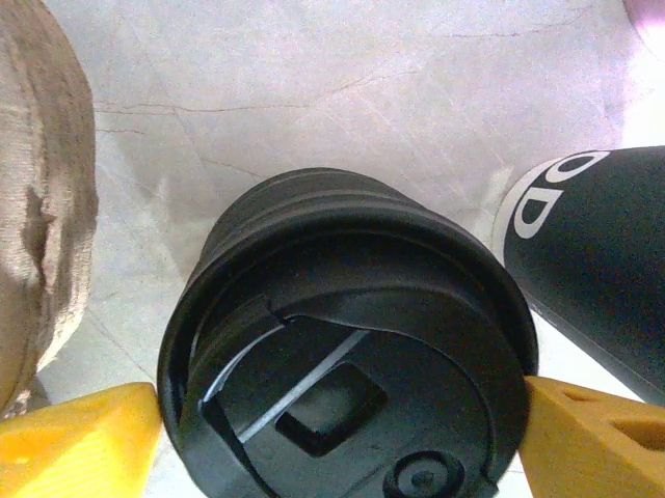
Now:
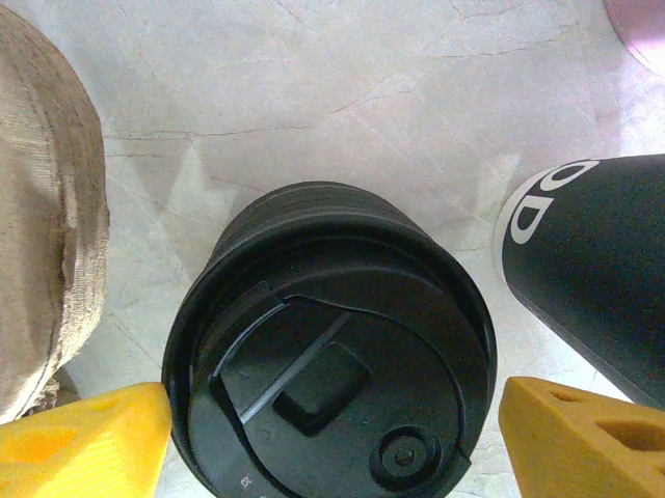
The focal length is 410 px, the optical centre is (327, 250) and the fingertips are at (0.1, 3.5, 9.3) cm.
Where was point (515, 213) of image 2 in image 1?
[519, 205]
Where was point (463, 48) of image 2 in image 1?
[475, 27]
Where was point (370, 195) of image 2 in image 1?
[375, 182]
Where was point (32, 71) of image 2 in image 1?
[13, 22]
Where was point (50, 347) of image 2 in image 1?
[24, 355]
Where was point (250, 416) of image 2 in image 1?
[250, 436]
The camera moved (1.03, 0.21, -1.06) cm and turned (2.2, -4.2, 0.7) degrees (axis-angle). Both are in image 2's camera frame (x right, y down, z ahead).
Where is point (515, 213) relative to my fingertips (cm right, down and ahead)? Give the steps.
Match in image 1: (519, 205)
Lens distortion: small
Corrected for the turn = (519, 205) rotated by (-2.2, 4.2, -0.7) degrees = (556, 217)
Parallax in x = 556 - 515 = 41 px
Pixels from centre = 556 - 327 = 229 px
Depth = (focal length * move right - pixels from centre * move ahead) / parallax = (410 * 1.03 - 229 * (-1.06)) / 41 = (422.3 - (-242.74)) / 41 = 665.04 / 41 = 16.2 cm
Right of the camera = (x - centre x) * depth / focal length = (515 - 327) * 16.2 / 410 = 7.4 cm
Down from the camera = (y - centre y) * depth / focal length = (213 - 250) * 16.2 / 410 = -1.5 cm
Offset = (right, down, depth) - fingertips = (7.4, -1.5, 16.2) - (0.1, 3.5, 9.3) = (7.3, -5.0, 6.9) cm
Would closing now pinch that exact spot? no
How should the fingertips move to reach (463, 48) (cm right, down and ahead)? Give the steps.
Match in image 1: (475, 27)
Lens distortion: small
Corrected for the turn = (475, 27) rotated by (-2.2, 4.2, -0.7) degrees = (504, 39)
Parallax in x = 504 - 463 = 41 px
Pixels from centre = 504 - 327 = 177 px
Depth = (focal length * move right - pixels from centre * move ahead) / parallax = (410 * 1.03 - 177 * (-1.06)) / 41 = (422.3 - (-187.62)) / 41 = 609.92 / 41 = 14.9 cm
Right of the camera = (x - centre x) * depth / focal length = (463 - 327) * 14.9 / 410 = 4.9 cm
Down from the camera = (y - centre y) * depth / focal length = (48 - 250) * 14.9 / 410 = -7.3 cm
Offset = (right, down, depth) - fingertips = (4.9, -7.3, 14.9) - (0.1, 3.5, 9.3) = (4.8, -10.8, 5.6) cm
Would closing now pinch that exact spot? no
